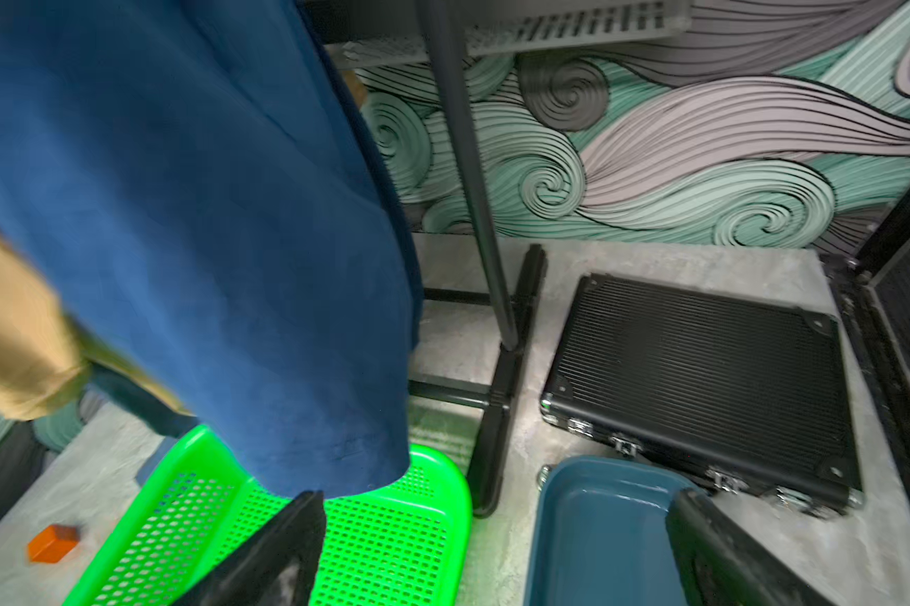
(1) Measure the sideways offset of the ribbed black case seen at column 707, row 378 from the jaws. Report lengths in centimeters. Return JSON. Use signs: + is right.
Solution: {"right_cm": 23.5}
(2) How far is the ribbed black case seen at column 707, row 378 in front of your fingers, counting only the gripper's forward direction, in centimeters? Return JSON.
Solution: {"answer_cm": 25.1}
